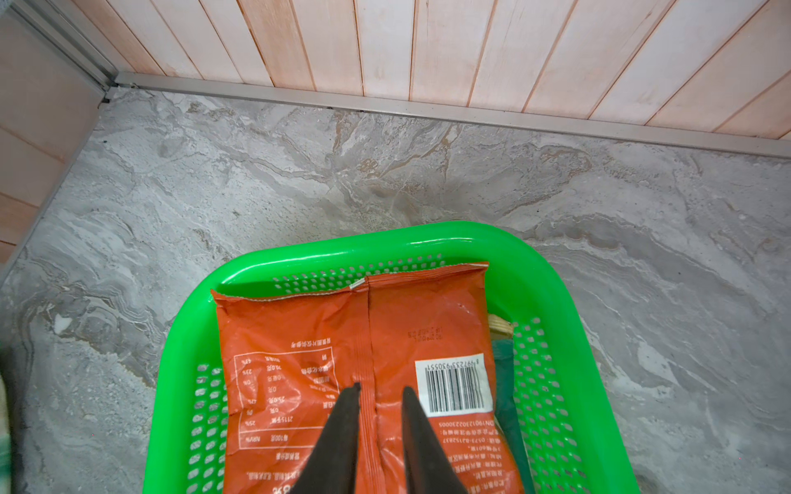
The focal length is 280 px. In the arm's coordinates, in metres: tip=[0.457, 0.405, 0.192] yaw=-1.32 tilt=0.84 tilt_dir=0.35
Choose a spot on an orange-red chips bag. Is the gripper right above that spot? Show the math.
Orange-red chips bag: at (342, 333)
Going straight down, the gripper lands at: (396, 382)
Error right in the picture ≈ -0.036 m
Error up in the picture ≈ 0.028 m
Picture right, in the arm's axes = (cos(yaw), sin(yaw)) = (cos(-1.32), sin(-1.32)) = (0.248, -0.969)
Picture up, in the arm's axes = (-sin(yaw), cos(yaw)) = (0.969, 0.248)
Move = error right × picture right + error up × picture up = -0.036 × (0.248, -0.969) + 0.028 × (0.969, 0.248) = (0.018, 0.042) m
Target = tip + move = (0.457, 0.405) + (0.018, 0.042) = (0.475, 0.447) m
Distance to move = √(0.018² + 0.042²) = 0.046 m
Lined up (within 0.02 m)? 0.046 ≥ 0.02, so no
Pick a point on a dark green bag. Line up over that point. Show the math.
Dark green bag: at (505, 384)
Going straight down, the gripper lands at: (396, 382)
Error right in the picture ≈ 0.079 m
Error up in the picture ≈ -0.003 m
Picture right, in the arm's axes = (cos(yaw), sin(yaw)) = (cos(-1.32), sin(-1.32)) = (0.248, -0.969)
Picture up, in the arm's axes = (-sin(yaw), cos(yaw)) = (0.969, 0.248)
Move = error right × picture right + error up × picture up = 0.079 × (0.248, -0.969) + (-0.003) × (0.969, 0.248) = (0.017, -0.077) m
Target = tip + move = (0.457, 0.405) + (0.017, -0.077) = (0.474, 0.328) m
Distance to move = √(0.017² + (-0.077)²) = 0.079 m
Already lined up (within 0.02 m)? 0.079 ≥ 0.02, so no
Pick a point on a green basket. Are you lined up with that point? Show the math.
Green basket: at (342, 252)
Going straight down, the gripper lands at: (396, 382)
Error right in the picture ≈ -0.037 m
Error up in the picture ≈ 0.078 m
Picture right, in the arm's axes = (cos(yaw), sin(yaw)) = (cos(-1.32), sin(-1.32)) = (0.248, -0.969)
Picture up, in the arm's axes = (-sin(yaw), cos(yaw)) = (0.969, 0.248)
Move = error right × picture right + error up × picture up = -0.037 × (0.248, -0.969) + 0.078 × (0.969, 0.248) = (0.066, 0.055) m
Target = tip + move = (0.457, 0.405) + (0.066, 0.055) = (0.523, 0.460) m
Distance to move = √(0.066² + 0.055²) = 0.086 m
Lined up (within 0.02 m)? 0.086 ≥ 0.02, so no
